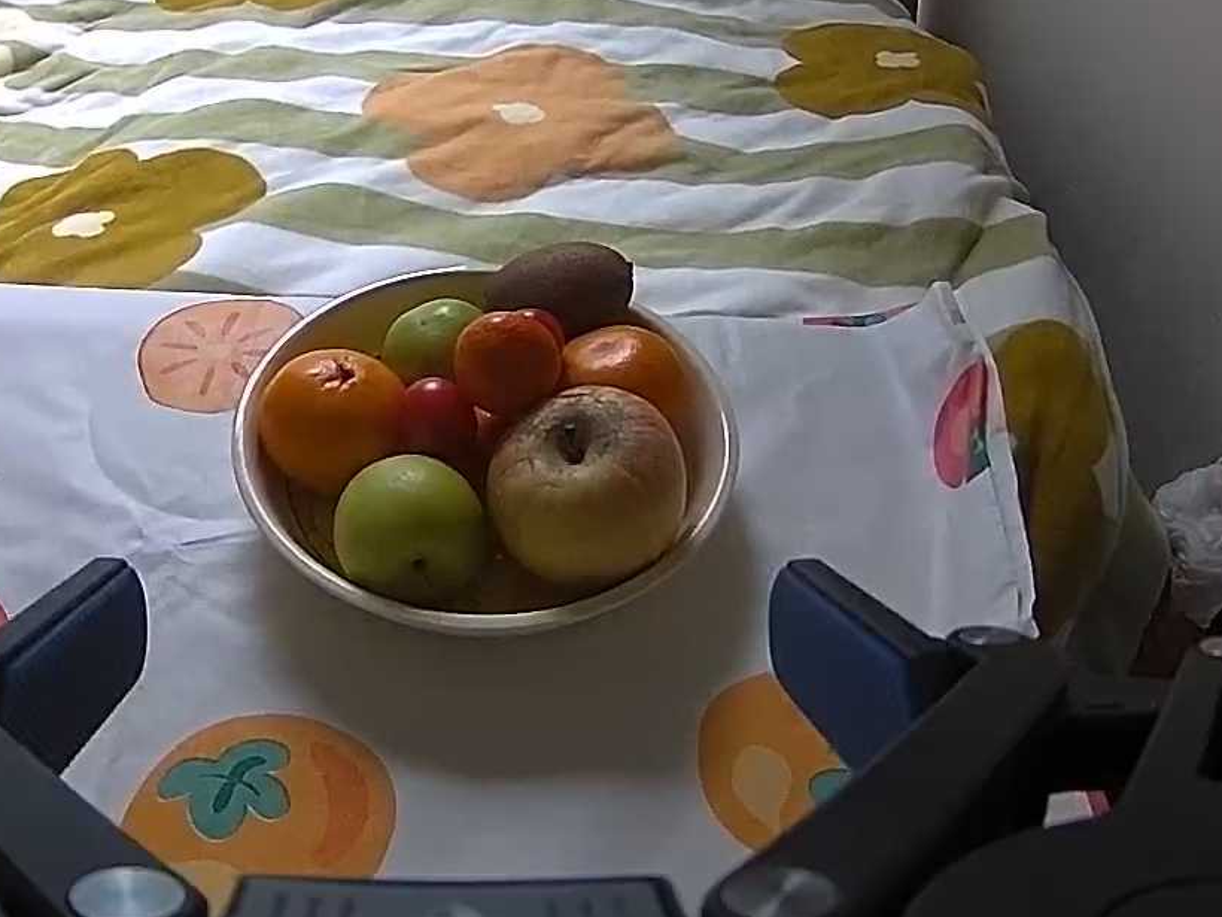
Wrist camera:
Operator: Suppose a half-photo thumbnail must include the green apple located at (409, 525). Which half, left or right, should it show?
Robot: Left.
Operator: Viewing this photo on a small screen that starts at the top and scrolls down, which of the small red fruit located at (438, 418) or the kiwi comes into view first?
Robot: The kiwi.
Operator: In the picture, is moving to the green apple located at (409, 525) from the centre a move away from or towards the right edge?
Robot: Away from.
